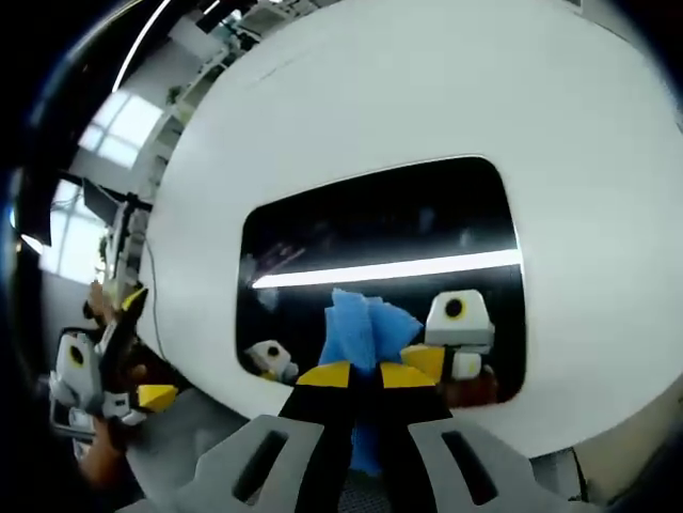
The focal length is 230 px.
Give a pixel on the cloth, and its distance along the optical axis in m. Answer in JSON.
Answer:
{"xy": [363, 328], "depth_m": 0.107}

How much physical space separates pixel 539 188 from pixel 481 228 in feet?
0.192

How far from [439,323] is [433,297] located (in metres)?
0.015

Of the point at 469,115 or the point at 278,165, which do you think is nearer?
the point at 469,115

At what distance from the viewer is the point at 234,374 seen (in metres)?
0.189

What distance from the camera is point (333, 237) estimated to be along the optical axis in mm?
161

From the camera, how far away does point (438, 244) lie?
129 millimetres

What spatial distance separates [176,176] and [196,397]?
53.6 cm

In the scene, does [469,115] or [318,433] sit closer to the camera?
[318,433]

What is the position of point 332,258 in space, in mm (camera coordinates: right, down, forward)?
(-15, -2, 158)

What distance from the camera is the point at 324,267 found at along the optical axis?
6.27 inches

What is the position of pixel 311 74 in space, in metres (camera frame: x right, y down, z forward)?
(-0.066, -0.285, 0.253)

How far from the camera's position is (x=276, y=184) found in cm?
21.1

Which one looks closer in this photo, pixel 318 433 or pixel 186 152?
pixel 318 433

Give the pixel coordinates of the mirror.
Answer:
(374, 257)

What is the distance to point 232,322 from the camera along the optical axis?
0.202 m

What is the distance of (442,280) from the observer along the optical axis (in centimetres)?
12.3

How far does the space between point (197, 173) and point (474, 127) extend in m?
0.454

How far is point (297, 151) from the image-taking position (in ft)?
0.691
